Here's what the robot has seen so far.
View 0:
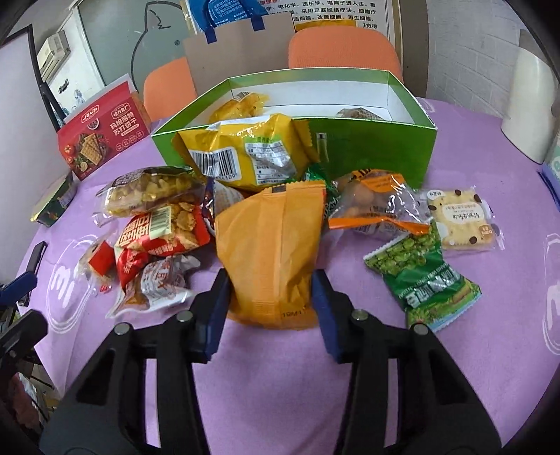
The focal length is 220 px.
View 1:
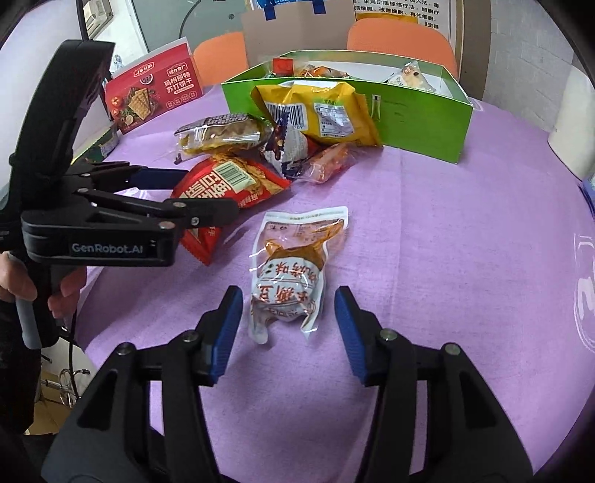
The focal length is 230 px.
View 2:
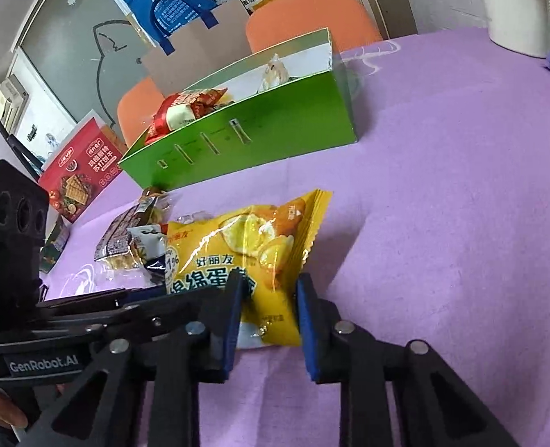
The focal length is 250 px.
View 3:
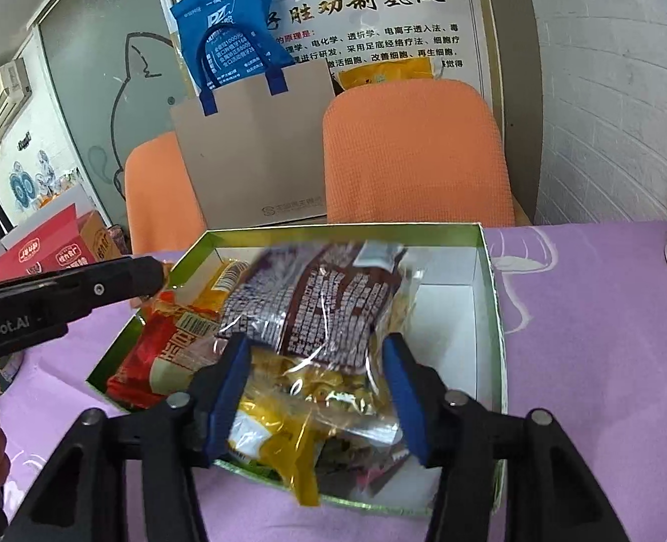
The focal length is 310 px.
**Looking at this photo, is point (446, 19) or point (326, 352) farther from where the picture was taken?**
point (446, 19)

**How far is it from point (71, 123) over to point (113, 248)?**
121.6 cm

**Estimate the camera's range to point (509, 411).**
17.2 cm

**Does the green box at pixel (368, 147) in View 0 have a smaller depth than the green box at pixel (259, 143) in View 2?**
yes

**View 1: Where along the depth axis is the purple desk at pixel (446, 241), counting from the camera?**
13.5 cm

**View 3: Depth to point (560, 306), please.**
22.3 cm

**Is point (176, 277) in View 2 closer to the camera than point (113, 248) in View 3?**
yes

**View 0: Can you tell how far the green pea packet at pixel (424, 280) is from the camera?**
9.8 cm

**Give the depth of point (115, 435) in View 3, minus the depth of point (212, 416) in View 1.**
-3.3 cm

